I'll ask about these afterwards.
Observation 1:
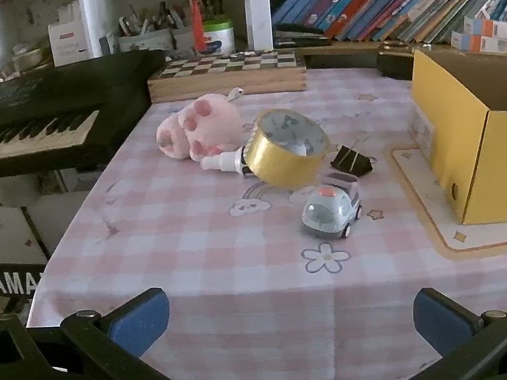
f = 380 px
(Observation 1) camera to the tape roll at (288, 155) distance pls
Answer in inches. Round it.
14 in, roughly.
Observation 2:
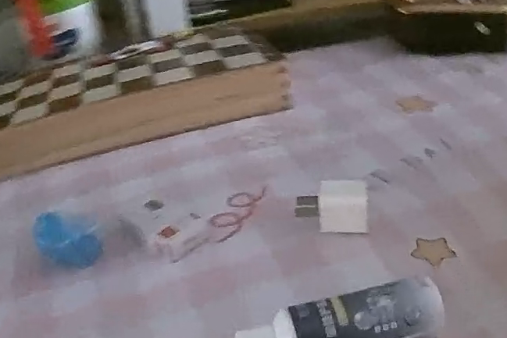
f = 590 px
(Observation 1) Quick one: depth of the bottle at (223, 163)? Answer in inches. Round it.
Around 16 in.
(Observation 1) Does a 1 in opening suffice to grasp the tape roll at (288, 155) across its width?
No
